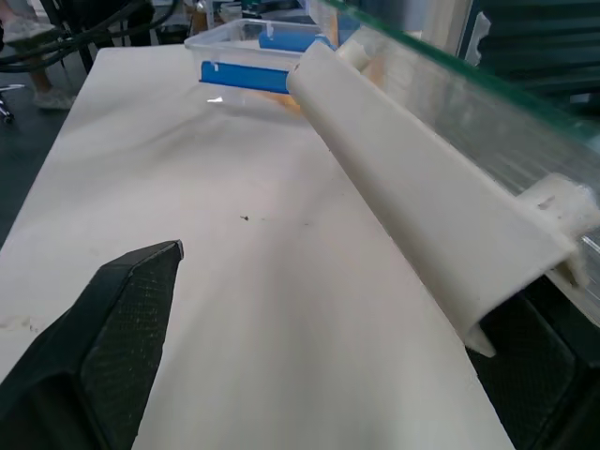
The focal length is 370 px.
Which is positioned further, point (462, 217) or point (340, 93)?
point (340, 93)

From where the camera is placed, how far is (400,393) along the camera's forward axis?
15.7cm

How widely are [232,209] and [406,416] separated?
0.555ft

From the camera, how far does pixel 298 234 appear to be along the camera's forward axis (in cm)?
23.9

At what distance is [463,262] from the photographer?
0.217 feet

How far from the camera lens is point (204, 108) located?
1.292 feet

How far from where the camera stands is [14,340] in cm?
17.3

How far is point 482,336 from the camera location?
0.240 ft

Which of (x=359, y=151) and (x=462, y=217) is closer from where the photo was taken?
(x=462, y=217)

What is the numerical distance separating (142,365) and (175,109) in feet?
1.21

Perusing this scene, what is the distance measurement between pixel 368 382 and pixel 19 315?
6.86 inches

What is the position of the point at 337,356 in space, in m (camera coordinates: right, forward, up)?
(0.020, 0.170, -0.061)

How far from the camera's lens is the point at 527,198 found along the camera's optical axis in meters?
0.07

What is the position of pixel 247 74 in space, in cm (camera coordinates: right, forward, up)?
(-4.4, 34.1, 13.9)

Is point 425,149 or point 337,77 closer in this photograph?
point 425,149

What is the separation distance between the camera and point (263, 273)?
0.21m

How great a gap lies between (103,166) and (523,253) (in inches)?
12.29

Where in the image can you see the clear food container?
[263,46]
